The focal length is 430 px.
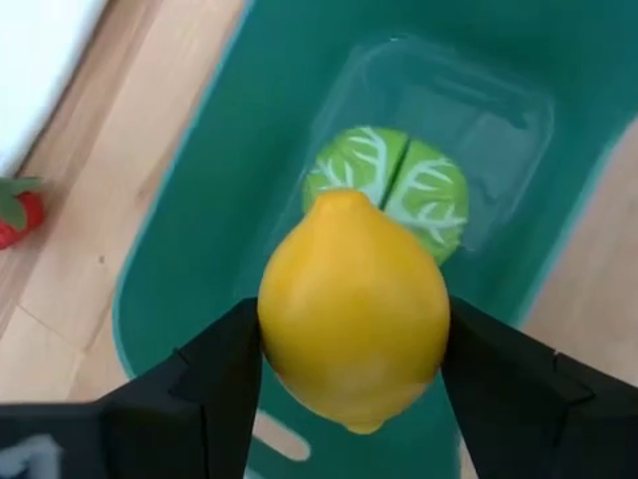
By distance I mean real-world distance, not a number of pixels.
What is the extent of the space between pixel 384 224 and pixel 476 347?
0.03 metres

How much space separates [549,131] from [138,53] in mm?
177

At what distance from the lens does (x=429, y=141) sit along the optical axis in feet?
0.53

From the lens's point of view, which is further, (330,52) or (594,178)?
(330,52)

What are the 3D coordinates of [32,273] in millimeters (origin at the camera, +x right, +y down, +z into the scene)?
(-138, 16, 202)

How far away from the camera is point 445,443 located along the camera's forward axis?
0.499 ft

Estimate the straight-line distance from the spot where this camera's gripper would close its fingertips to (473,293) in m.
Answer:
0.06

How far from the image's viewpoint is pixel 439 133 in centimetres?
16.1

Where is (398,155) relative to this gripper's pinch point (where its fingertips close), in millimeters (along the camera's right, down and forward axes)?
(15, -43, 14)

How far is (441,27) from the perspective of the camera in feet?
0.49

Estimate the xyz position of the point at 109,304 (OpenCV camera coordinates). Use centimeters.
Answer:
(-9.5, 2.9, 19.1)

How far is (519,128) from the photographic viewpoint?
0.15 meters

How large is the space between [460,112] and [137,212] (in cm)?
14.2

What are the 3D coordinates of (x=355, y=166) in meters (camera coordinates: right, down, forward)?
(0.010, -0.021, 0.124)

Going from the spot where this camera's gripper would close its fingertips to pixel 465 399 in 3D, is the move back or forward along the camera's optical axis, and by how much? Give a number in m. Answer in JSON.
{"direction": "back", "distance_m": 0.022}

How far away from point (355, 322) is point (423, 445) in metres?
0.10

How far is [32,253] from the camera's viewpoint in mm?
202

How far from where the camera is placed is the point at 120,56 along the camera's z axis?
199 millimetres

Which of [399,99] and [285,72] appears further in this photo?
[399,99]

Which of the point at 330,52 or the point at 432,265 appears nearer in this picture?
the point at 432,265

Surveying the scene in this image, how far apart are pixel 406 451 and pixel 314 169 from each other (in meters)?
0.11

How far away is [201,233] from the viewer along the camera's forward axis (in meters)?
0.14

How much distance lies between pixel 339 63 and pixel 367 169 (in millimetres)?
62

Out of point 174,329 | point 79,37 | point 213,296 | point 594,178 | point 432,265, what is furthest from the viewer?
point 79,37

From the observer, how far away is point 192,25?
0.19 m

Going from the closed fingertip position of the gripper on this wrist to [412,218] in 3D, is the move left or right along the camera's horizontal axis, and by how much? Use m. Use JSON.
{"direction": "right", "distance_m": 0.018}

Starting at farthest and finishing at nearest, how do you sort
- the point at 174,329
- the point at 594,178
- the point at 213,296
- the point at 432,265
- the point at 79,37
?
the point at 79,37, the point at 213,296, the point at 174,329, the point at 594,178, the point at 432,265
